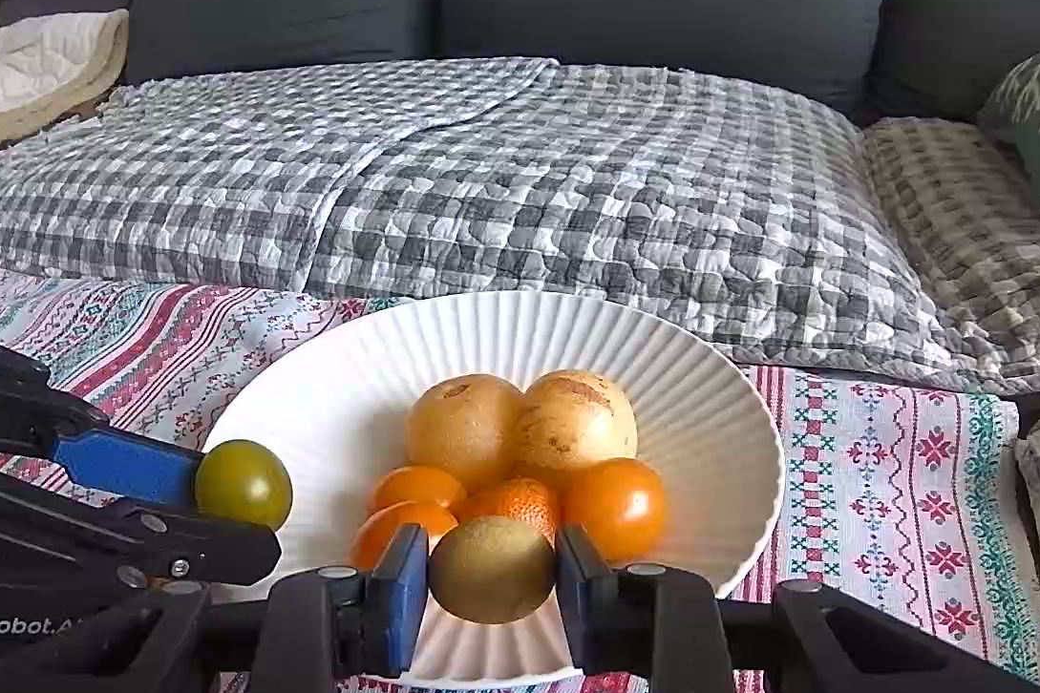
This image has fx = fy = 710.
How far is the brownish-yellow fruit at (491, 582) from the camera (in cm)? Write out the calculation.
Actual size ~ 2.2 cm
Opposite edges: (491, 515), (491, 623)
Apparent size = 623 - 515 = 108 px
Distance = focal length * actual size / apparent size = 710 * 2.2 / 108 = 14.5 cm
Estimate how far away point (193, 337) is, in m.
0.395
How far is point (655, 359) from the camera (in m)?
0.299
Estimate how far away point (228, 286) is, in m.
0.432
